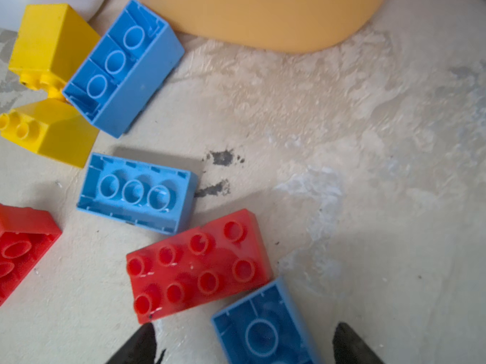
Measured from the gripper's fingertips, which is farther: the blue lego at (x=125, y=69) or the red lego at (x=209, y=264)?
[A] the blue lego
[B] the red lego
[A] the blue lego
Starting from the blue brick at (x=139, y=193), which way in the image do you go to reach the red lego at (x=209, y=264): up or down?
[A] up
[B] down
[B] down
which way from the jaws is the blue brick at (x=139, y=193) in the image, right or left?
[A] right
[B] left
[B] left
Determine whether a 5 inches forward translation of the gripper moves the fingertips beyond the point level with the blue brick at (x=139, y=193).
[A] No
[B] Yes
[B] Yes
